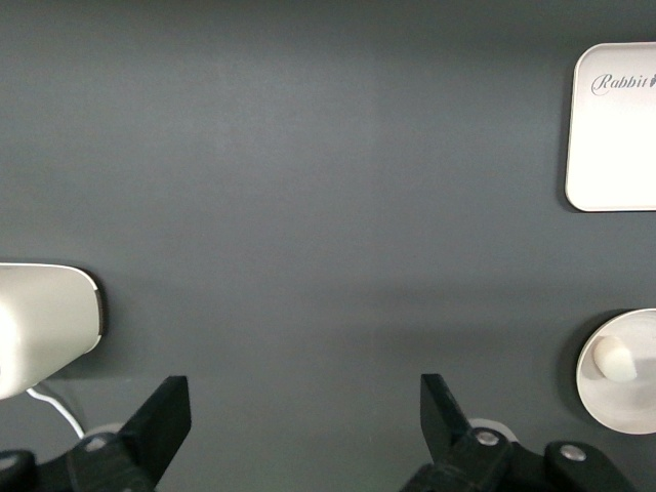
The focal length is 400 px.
Please report the distance between the lens and point <169, 382>. In centimetres, please. Answer in JSON.
Answer: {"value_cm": 14.3}
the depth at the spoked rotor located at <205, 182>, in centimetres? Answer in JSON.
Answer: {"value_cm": null}
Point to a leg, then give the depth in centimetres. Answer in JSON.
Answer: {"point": null, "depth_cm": null}
Q: distance between point <268, 275> and the tray located at <615, 134>, in centimetres? Answer in JSON.
Answer: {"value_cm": 52.4}
